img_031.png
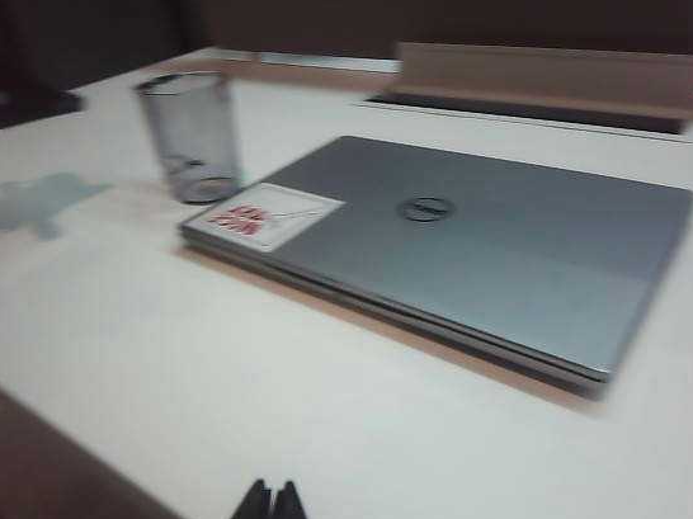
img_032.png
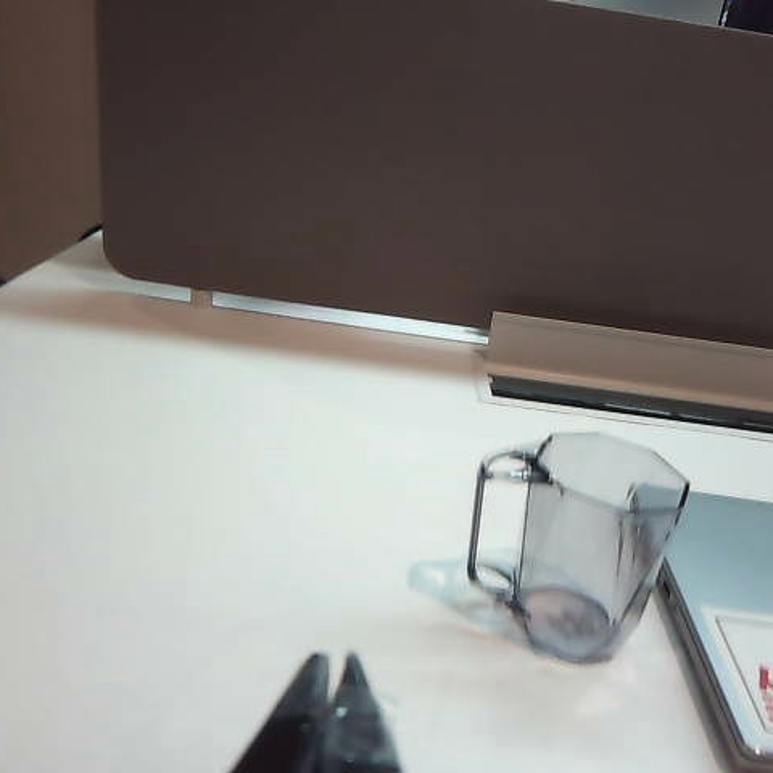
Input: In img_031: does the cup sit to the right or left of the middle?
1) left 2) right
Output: 1) left
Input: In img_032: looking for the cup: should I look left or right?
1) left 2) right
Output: 2) right
